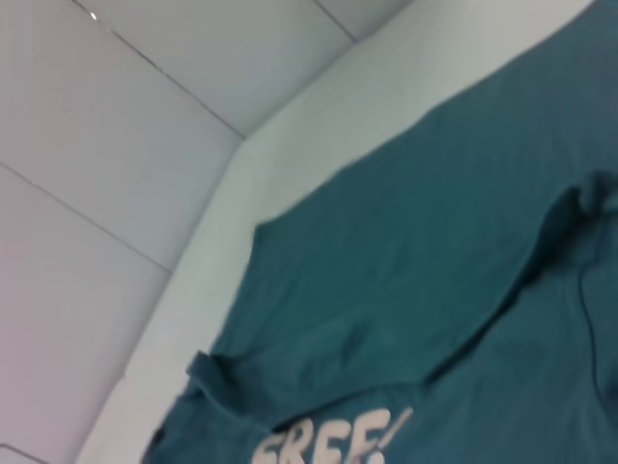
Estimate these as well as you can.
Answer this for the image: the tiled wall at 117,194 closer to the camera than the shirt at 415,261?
No
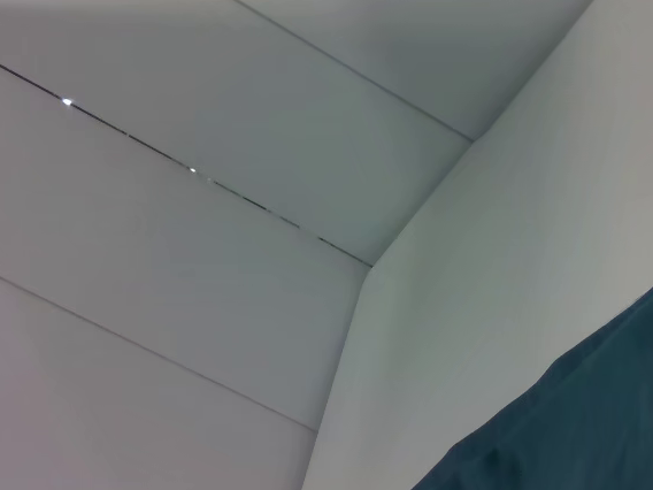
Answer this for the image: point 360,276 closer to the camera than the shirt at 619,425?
No
